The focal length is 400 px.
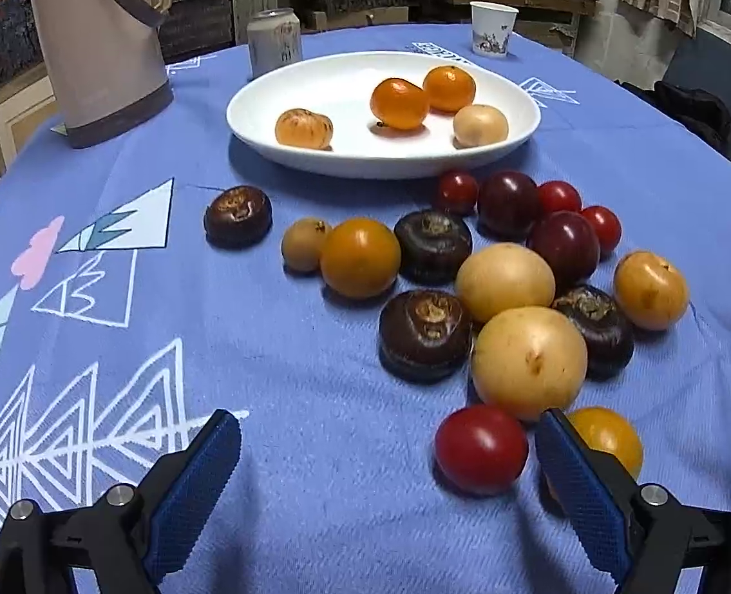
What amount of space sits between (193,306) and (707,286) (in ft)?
1.036

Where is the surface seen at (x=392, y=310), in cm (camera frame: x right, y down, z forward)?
(1.1, 0.6, 16.2)

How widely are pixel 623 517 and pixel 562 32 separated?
187.8cm

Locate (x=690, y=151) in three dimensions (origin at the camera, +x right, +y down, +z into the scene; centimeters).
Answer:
(36.9, -17.1, 31.7)

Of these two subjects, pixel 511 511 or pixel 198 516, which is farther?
pixel 511 511

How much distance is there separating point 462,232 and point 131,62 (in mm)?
426

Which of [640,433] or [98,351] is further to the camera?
[98,351]

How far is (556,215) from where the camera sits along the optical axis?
0.182m

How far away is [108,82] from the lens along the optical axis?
1.095ft

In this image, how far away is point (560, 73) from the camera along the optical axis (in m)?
0.462

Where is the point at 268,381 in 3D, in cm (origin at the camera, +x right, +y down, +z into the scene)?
(-4.2, 3.6, 16.5)

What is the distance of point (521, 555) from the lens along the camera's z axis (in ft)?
0.364

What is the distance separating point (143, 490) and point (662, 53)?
1865 millimetres

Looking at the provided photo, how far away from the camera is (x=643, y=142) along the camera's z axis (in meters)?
0.321

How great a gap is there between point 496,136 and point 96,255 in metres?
0.294

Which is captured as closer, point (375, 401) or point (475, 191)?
point (375, 401)

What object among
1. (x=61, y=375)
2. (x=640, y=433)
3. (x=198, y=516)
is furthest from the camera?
(x=61, y=375)

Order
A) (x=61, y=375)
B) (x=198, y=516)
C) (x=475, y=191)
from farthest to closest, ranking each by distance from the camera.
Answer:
(x=475, y=191)
(x=61, y=375)
(x=198, y=516)

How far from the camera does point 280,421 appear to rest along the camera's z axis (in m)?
0.153

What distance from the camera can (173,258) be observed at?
22.1 cm

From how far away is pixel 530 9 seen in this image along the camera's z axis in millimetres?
1191

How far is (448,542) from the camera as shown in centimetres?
11.8

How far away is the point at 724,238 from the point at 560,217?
200mm
